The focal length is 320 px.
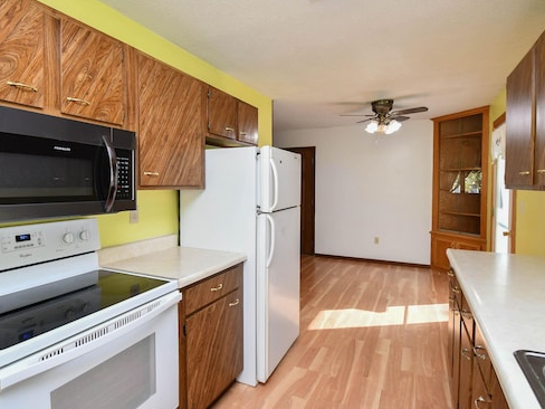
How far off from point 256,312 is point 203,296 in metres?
0.54

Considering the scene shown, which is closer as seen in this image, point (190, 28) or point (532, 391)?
point (532, 391)

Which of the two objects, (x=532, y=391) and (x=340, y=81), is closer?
(x=532, y=391)

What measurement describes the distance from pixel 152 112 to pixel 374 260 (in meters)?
4.59

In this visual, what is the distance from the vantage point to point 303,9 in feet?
5.69

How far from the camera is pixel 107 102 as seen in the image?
4.87ft

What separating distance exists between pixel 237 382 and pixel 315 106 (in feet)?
10.1

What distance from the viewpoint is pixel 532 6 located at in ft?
5.71

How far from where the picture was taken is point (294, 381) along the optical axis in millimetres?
2273

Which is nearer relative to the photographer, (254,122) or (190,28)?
(190,28)

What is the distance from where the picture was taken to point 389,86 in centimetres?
314

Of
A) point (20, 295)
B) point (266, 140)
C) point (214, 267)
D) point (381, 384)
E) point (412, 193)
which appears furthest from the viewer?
point (412, 193)

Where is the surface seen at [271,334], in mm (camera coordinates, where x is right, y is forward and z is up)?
(-8, 2294, -901)

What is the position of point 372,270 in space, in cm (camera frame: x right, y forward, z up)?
(149, 496, -99)

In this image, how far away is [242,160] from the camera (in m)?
2.11

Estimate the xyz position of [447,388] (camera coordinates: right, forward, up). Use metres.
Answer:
(1.15, 2.24, -1.21)

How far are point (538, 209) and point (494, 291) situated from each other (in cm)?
147

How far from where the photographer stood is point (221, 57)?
240 centimetres

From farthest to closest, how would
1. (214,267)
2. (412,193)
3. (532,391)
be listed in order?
(412,193) > (214,267) > (532,391)

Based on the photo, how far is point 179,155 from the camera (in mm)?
1929

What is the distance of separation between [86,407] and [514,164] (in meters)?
2.29

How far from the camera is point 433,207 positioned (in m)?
4.90

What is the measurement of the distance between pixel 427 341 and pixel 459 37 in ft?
7.77
